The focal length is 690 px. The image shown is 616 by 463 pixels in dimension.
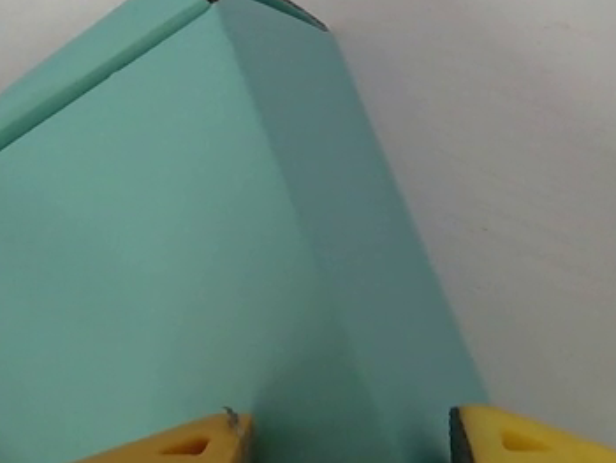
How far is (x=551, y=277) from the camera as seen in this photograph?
0.115m

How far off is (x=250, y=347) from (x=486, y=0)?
0.241ft

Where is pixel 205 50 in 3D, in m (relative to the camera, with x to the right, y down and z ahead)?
(-0.014, -0.025, 0.094)

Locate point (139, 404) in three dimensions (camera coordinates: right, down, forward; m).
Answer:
(-0.024, 0.025, 0.102)

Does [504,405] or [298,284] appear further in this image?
[504,405]

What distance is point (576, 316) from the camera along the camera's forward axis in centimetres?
11.4

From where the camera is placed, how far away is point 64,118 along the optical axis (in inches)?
4.20

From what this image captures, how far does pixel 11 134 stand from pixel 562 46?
0.304 ft

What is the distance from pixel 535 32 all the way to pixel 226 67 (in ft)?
0.186

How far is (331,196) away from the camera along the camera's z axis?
0.328ft

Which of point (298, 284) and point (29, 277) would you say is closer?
point (298, 284)

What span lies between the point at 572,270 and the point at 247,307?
57 millimetres

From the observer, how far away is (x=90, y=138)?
104 millimetres

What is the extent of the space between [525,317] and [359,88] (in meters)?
0.052

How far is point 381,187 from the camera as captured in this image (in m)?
0.119

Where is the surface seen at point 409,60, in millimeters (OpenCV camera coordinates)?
(19, -32, 126)

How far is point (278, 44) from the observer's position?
0.349 ft

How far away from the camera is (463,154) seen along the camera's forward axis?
0.122 m

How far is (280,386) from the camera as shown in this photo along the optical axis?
91 millimetres

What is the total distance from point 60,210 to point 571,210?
0.271 ft
